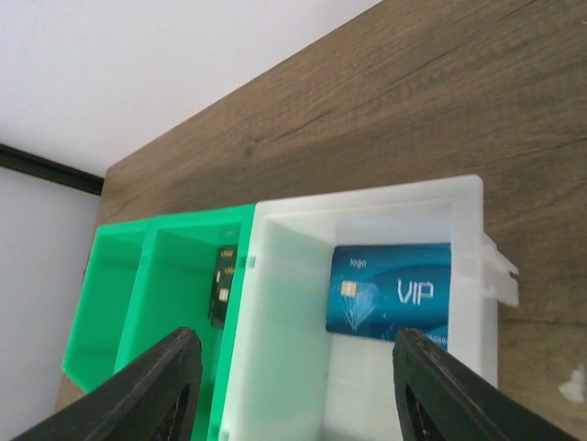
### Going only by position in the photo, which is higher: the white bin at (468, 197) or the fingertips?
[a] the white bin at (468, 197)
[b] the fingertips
a

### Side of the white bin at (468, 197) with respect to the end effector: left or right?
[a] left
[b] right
b

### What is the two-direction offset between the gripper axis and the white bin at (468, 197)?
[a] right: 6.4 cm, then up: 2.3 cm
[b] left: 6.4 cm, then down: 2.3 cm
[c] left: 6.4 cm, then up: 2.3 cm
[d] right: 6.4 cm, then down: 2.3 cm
a

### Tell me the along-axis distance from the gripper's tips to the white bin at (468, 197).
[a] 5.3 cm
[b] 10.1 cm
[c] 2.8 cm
a

